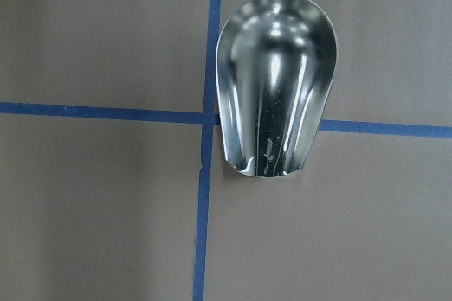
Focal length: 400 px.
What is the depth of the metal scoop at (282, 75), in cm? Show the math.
Physical size ~ 9.4 cm
Endpoints: (216, 75), (332, 75)
Apparent size = 332 - 216 = 116 px
Distance = focal length * physical size / apparent size = 400 * 9.4 / 116 = 32.4 cm
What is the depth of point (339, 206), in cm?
35.9
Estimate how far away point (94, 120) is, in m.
0.353
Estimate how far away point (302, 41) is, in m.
0.314
